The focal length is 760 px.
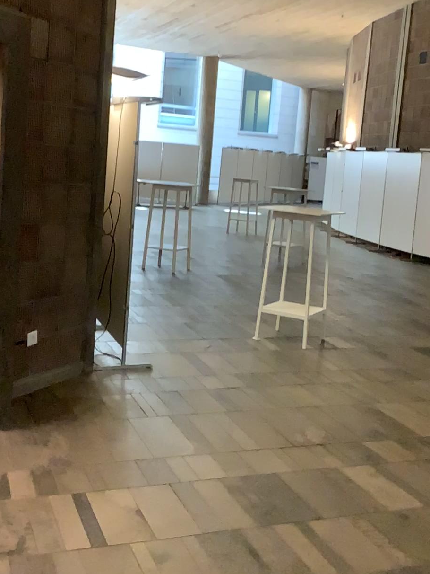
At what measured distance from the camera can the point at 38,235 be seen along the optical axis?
4821 millimetres

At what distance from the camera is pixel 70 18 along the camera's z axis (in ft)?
15.7

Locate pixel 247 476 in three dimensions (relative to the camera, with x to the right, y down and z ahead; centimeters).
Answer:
(16, 93, 384)

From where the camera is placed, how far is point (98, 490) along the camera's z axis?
11.7 ft

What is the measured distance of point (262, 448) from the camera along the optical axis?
166 inches

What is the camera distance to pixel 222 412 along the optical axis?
473cm

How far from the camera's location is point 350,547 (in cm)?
322

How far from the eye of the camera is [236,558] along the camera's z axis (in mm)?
3074

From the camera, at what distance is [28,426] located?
14.2 ft

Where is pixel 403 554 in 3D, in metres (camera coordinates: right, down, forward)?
(0.78, 1.09, 3.19)

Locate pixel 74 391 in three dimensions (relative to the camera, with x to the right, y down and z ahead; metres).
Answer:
(-0.91, 0.67, 4.99)

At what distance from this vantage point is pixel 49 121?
186 inches
